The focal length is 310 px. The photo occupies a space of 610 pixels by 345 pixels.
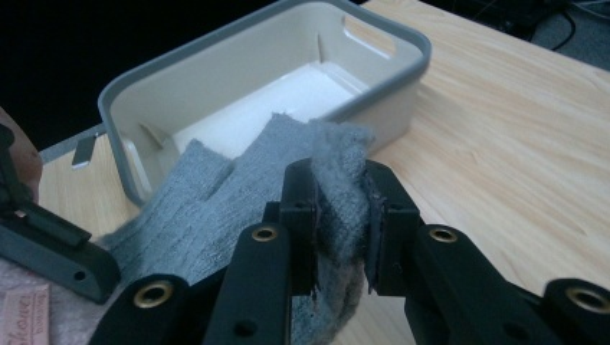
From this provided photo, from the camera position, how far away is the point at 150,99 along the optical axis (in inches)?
13.06

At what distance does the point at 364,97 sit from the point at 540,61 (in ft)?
0.867

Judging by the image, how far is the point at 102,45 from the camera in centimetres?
74.6

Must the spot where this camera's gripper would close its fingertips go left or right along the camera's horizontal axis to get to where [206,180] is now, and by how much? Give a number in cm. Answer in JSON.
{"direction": "left", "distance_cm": 5.2}

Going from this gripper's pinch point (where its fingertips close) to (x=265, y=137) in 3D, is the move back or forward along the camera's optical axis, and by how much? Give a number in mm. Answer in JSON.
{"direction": "forward", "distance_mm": 39}

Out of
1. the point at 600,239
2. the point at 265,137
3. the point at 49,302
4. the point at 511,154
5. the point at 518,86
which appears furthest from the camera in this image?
the point at 518,86

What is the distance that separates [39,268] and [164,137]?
28.3 centimetres

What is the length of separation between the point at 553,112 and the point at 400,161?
160mm

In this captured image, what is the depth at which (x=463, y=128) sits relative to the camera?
0.310 m

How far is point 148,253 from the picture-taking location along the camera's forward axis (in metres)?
0.115

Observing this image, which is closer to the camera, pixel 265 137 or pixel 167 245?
pixel 167 245

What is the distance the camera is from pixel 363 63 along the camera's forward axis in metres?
0.351

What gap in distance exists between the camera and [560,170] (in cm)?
26.6

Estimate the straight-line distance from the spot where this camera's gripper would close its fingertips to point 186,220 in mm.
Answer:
59

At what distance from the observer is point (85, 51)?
0.734 metres

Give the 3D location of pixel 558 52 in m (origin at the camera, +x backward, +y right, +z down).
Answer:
(-1.252, 1.027, -0.484)

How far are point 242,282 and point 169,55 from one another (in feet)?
1.068

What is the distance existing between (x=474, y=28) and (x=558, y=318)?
0.457 metres

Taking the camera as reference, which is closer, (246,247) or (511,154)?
(246,247)

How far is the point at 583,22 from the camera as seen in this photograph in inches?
52.51

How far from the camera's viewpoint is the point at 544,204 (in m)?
0.249

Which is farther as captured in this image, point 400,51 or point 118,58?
point 118,58

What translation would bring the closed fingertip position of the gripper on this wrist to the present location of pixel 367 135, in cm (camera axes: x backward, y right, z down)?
(-0.4, 1.5, -2.0)

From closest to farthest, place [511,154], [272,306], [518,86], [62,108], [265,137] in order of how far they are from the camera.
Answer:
[272,306] < [265,137] < [511,154] < [518,86] < [62,108]

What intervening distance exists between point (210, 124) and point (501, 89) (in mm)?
327

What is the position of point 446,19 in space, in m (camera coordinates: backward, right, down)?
(-0.436, 0.200, -0.215)

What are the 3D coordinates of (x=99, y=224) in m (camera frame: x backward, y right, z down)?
(-0.310, -0.204, 0.053)
